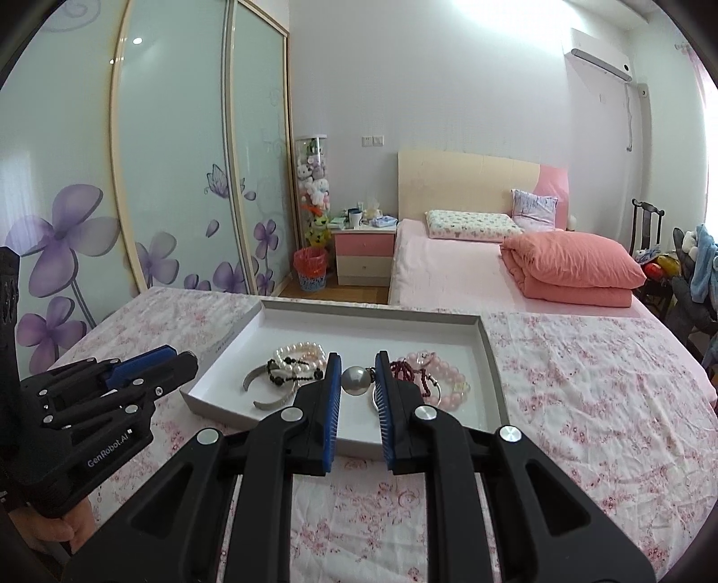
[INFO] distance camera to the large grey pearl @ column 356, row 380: 115 millimetres
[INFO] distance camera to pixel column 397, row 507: 169 millimetres
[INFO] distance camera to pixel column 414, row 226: 1953 millimetres
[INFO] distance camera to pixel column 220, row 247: 1397 millimetres
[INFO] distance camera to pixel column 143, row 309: 467 millimetres
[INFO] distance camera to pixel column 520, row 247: 1158 millimetres
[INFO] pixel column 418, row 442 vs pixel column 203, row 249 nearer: pixel column 418, row 442
